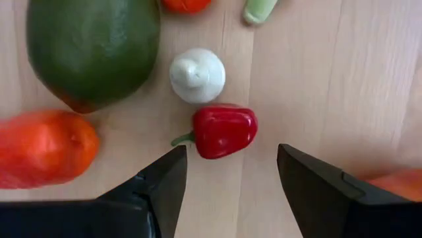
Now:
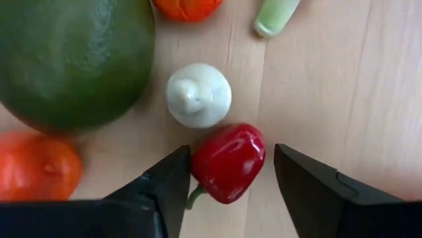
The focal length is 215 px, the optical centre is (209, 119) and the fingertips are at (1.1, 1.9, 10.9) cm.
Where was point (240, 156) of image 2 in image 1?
[234, 129]
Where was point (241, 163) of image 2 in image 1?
[234, 135]
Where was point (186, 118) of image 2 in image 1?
[187, 93]
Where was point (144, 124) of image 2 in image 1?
[150, 104]
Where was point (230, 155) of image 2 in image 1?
[225, 127]
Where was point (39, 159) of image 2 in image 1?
[66, 130]
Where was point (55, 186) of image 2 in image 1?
[78, 153]
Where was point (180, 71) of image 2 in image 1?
[182, 54]
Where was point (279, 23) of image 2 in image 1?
[264, 12]
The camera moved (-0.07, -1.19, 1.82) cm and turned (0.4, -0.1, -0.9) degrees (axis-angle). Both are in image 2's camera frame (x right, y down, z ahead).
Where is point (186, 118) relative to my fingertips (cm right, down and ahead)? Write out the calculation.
In image 1: (187, 93)
Lens distortion: small
With the camera's turn undone = (187, 93) rotated by (-0.4, 0.1, 0.9) degrees = (188, 94)
Shift in y = 94 - 118 = -24 px
Pixels from centre = 94 - 119 = -25 px
Depth = (focal length * move down - pixels from centre * move ahead) / shift = (215 * (-1.19) - (-25) * 1.82) / (-24) = (-255.85 - (-45.5)) / (-24) = -210.35 / (-24) = 8.8 cm
Right of the camera = (x - centre x) * depth / focal length = (186 - 209) * 8.8 / 215 = -0.9 cm
Down from the camera = (y - centre y) * depth / focal length = (118 - 119) * 8.8 / 215 = 0.0 cm
From the fingertips = (right, down, depth) - fingertips = (-0.9, 0.0, 8.8) - (1.1, 1.9, 10.9) = (-2.0, -1.9, -2.1) cm
Between the fingers? no
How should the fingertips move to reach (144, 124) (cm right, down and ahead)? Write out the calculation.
In image 1: (150, 104)
Lens distortion: small
With the camera's turn undone = (150, 104) rotated by (-0.4, 0.1, 0.9) degrees = (151, 105)
Shift in y = 105 - 124 = -19 px
Pixels from centre = 105 - 119 = -14 px
Depth = (focal length * move down - pixels from centre * move ahead) / shift = (215 * (-1.19) - (-14) * 1.82) / (-19) = (-255.85 - (-25.48)) / (-19) = -230.37 / (-19) = 12.1 cm
Right of the camera = (x - centre x) * depth / focal length = (144 - 209) * 12.1 / 215 = -3.7 cm
Down from the camera = (y - centre y) * depth / focal length = (124 - 119) * 12.1 / 215 = 0.3 cm
From the fingertips = (right, down, depth) - fingertips = (-3.7, 0.3, 12.1) - (1.1, 1.9, 10.9) = (-4.8, -1.6, 1.2) cm
Between the fingers? no
